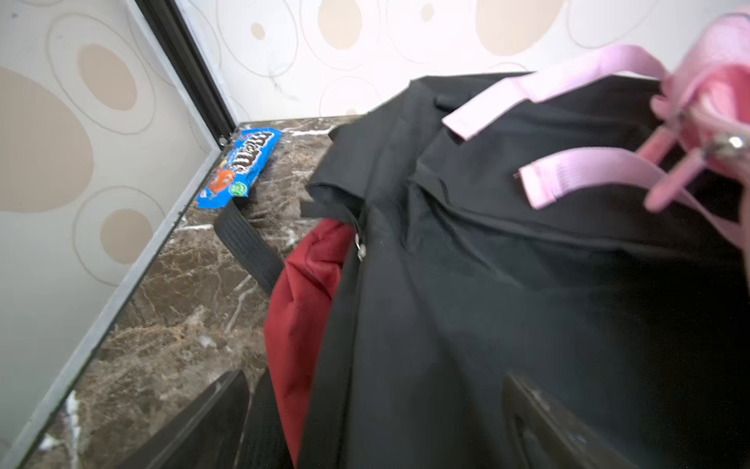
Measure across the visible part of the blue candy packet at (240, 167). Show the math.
Real span: about 12.3 cm
Endpoints: (213, 208), (268, 127)
Span in the image = sqrt((268 - 213)^2 + (208 - 127)^2) = 98 px
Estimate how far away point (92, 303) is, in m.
0.235
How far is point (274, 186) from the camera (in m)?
0.296
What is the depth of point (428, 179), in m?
0.164
